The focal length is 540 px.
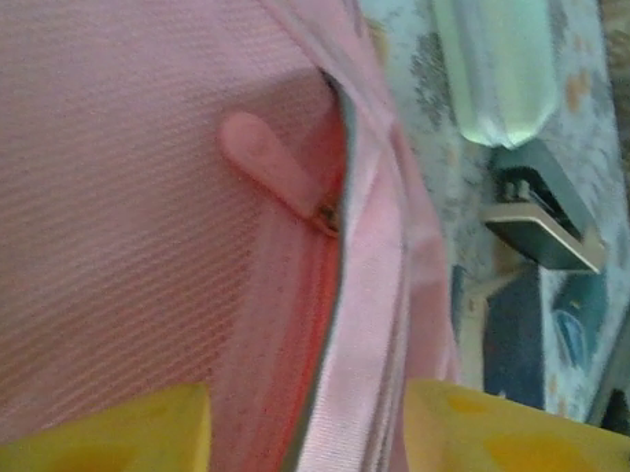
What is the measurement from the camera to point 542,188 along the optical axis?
38.0 cm

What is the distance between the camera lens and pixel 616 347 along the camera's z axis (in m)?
0.646

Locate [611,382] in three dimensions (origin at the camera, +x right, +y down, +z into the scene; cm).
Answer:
(34.2, 16.8, 63.1)

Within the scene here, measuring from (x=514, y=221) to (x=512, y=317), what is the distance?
0.078 m

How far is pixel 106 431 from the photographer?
0.245 ft

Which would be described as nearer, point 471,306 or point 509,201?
point 471,306

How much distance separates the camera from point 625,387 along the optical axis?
2.223 ft

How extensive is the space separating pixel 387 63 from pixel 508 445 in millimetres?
248

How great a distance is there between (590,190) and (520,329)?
23.8 cm

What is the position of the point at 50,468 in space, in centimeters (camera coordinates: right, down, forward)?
(-3.4, 3.0, 6.9)

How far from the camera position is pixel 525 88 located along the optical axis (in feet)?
1.040

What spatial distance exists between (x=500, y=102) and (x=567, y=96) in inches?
9.43

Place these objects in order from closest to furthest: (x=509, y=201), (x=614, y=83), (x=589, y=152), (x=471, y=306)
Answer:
(x=471, y=306), (x=509, y=201), (x=589, y=152), (x=614, y=83)

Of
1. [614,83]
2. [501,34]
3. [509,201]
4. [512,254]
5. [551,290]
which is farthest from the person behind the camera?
[614,83]

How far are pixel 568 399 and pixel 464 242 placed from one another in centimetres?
26.6

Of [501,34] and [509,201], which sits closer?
[501,34]

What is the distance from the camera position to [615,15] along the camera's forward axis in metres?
0.628

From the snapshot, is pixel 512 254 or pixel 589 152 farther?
pixel 589 152

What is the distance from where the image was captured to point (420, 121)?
31.6cm

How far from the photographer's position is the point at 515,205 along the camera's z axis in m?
0.358

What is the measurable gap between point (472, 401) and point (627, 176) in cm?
75.5

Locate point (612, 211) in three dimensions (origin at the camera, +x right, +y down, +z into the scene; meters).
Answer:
(0.347, -0.028, 0.629)

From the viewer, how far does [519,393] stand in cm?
40.7
